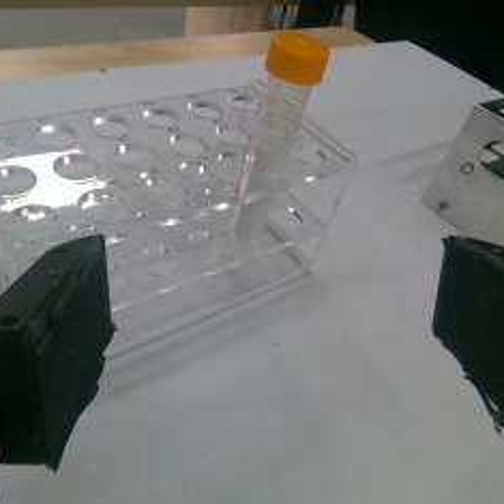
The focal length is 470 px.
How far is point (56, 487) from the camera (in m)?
0.160
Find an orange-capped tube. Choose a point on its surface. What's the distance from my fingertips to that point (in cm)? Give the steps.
Where the fingertips would meet: at (264, 288), depth ~ 11.4 cm
Orange-capped tube: at (299, 52), depth ~ 15.5 cm
Ahead = object depth - fingertip depth = 15.5 - 11.4 = 4.1 cm
Right of the fingertips ~ 1.5 cm
Down from the fingertips ~ -7.6 cm
Distance = sqrt(ahead**2 + right**2 + down**2) = sqrt(4.1**2 + 1.5**2 + (-7.6)**2) = 8.8 cm
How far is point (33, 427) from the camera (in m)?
0.067
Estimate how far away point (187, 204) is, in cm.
17.2
